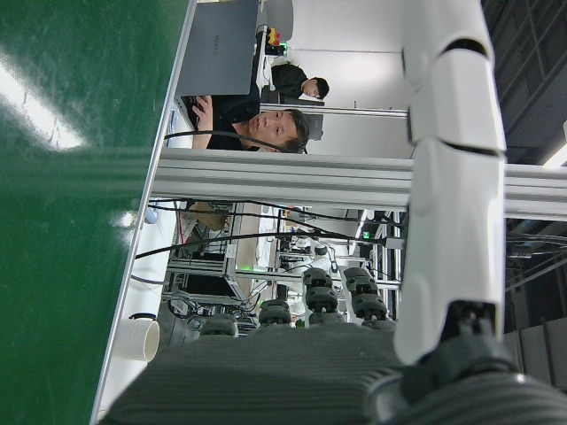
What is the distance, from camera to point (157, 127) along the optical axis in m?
0.371

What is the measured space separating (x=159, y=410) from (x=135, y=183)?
0.805 feet

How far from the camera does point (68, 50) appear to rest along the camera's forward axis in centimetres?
21.9

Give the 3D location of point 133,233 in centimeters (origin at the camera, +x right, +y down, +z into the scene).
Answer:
(-12.3, 1.4, 33.3)

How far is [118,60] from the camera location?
27.9cm

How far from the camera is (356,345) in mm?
138

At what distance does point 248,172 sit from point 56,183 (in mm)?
310

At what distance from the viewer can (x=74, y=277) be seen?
0.247m

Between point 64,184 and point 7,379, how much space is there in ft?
0.333

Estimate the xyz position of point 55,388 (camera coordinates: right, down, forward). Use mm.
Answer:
(-132, 100, 236)

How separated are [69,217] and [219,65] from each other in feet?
3.424

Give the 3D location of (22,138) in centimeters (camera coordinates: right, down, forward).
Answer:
(-12.2, -3.6, 19.1)

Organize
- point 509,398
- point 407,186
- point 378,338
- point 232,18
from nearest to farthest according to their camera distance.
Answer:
point 509,398
point 378,338
point 407,186
point 232,18

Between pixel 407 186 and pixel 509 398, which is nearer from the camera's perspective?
pixel 509 398

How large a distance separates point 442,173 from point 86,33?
0.211 meters

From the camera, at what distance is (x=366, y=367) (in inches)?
4.84

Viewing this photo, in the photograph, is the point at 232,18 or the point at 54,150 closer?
the point at 54,150

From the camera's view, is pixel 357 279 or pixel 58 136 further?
pixel 357 279

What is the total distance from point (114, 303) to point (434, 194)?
0.838 feet

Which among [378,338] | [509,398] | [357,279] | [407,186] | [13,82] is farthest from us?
[407,186]

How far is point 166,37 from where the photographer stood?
0.378m

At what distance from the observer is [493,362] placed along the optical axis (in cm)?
8.9

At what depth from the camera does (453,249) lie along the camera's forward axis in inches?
5.09
